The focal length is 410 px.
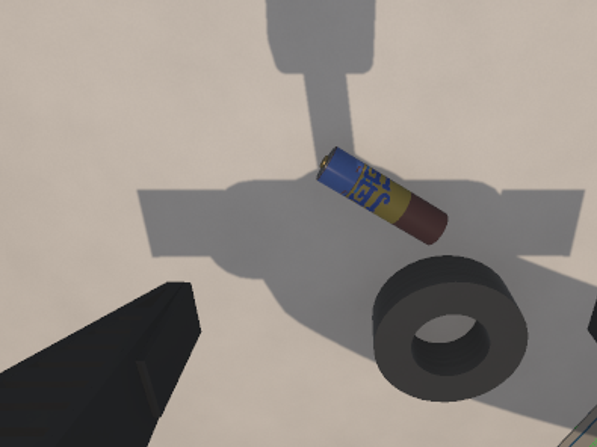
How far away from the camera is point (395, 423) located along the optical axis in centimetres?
21.1

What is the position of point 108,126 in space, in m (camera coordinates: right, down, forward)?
(-0.067, -0.036, 0.158)

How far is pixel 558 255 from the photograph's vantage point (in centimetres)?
15.6

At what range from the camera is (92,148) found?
16.3 cm

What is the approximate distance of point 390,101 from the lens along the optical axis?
0.138m

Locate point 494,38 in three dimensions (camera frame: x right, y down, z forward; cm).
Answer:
(6.6, -6.3, 12.3)

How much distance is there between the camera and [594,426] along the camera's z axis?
0.195 metres

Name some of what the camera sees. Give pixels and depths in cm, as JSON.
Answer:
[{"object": "battery", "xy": [381, 197], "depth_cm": 14.0}]

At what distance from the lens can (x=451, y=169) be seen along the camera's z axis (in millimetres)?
146

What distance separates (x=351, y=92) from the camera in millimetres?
139

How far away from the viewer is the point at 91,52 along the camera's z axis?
0.480 feet
